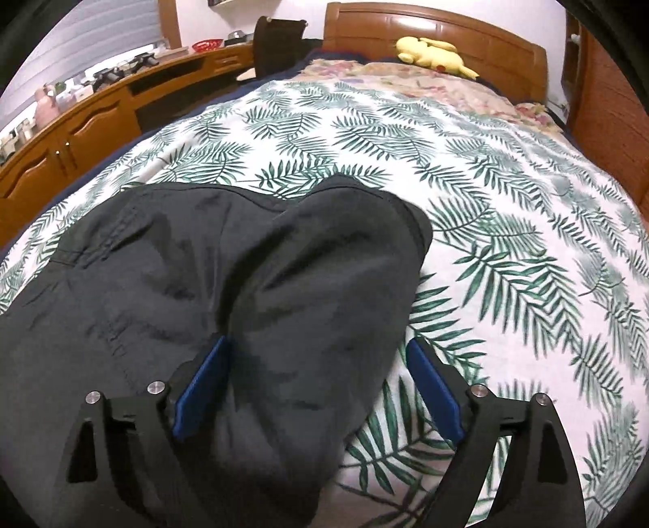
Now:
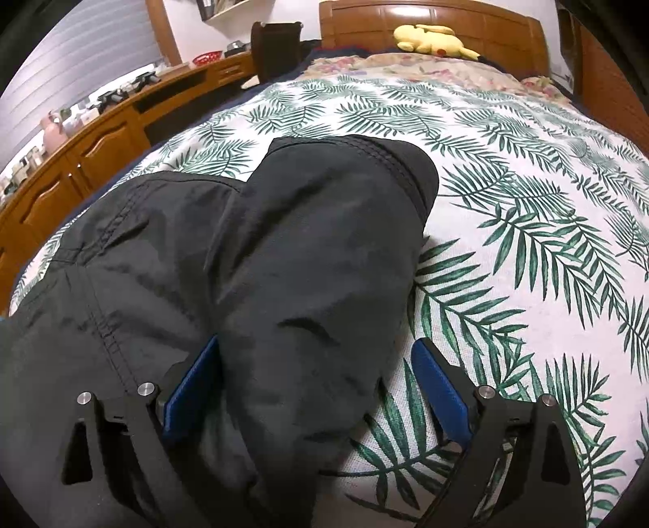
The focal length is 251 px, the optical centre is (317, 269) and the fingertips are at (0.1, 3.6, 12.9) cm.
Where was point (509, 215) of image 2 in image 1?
[483, 253]
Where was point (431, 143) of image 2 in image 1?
[420, 172]
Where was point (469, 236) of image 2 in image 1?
[445, 271]
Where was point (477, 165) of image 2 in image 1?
[461, 199]
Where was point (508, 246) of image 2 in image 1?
[478, 283]
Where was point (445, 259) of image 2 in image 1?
[422, 291]
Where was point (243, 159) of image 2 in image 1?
[238, 165]
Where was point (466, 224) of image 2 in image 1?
[443, 260]
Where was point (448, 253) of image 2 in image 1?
[425, 286]
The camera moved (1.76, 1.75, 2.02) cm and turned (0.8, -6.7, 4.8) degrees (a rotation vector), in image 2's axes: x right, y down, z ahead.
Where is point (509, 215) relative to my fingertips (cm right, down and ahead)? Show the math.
Match in image 1: (483, 253)
Lens distortion: too large to triangulate
Depth ≈ 15.3 cm
Right of the camera ≈ 15.3 cm
Down from the camera ≈ -4.3 cm
From the fingertips = (right, down, depth) - fingertips = (15.3, -4.3, 15.3) - (0.1, 3.6, 12.9) = (15.2, -7.9, 2.4) cm
Would closing now pinch that exact spot? no
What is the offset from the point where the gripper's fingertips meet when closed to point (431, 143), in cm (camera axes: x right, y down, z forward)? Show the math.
Match in image 1: (420, 172)
Lens distortion: too large to triangulate
Depth ≈ 24.4 cm
Right of the camera ≈ 13.3 cm
Down from the camera ≈ -14.8 cm
From the fingertips = (right, down, depth) - fingertips = (13.3, -14.8, 24.4) - (0.1, 3.6, 12.9) = (13.2, -18.4, 11.5) cm
Would closing now pinch that exact spot? no
